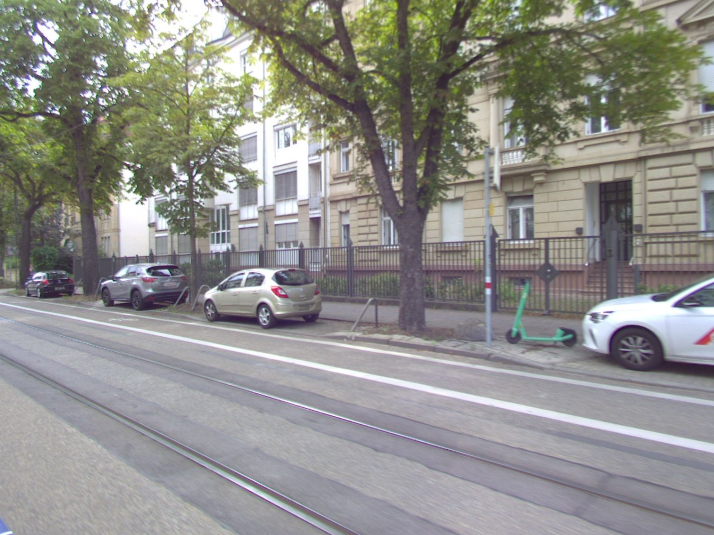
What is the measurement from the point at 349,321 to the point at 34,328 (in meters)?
7.91

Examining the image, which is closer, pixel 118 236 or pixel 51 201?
pixel 51 201

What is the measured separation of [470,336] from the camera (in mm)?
8779

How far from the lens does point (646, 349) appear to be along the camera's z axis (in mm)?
6758

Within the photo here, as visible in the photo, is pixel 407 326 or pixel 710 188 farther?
pixel 710 188

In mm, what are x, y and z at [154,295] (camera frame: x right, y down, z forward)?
(-7136, 944, 16307)

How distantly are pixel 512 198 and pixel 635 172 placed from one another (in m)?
4.35

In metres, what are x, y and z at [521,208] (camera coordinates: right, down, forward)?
(6.46, -2.24, 18.72)

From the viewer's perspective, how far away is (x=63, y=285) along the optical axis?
24.8 m

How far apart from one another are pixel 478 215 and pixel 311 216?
32.9 feet

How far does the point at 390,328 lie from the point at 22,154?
20.8m

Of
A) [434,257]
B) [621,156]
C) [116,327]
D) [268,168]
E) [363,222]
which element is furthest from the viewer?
[268,168]

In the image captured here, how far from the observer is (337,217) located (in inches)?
982

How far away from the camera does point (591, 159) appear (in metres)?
16.6

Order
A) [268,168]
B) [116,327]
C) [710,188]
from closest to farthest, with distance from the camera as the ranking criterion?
[116,327] → [710,188] → [268,168]

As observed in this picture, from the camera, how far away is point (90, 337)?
9.70 m

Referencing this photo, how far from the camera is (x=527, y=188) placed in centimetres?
1836

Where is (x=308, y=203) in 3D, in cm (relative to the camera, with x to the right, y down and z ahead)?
(-274, -351, 2634)

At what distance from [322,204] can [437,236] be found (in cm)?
744

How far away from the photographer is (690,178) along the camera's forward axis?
14862 mm

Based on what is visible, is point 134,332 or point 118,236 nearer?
point 134,332

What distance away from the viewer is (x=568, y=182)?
18.9 m

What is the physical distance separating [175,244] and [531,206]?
90.2ft
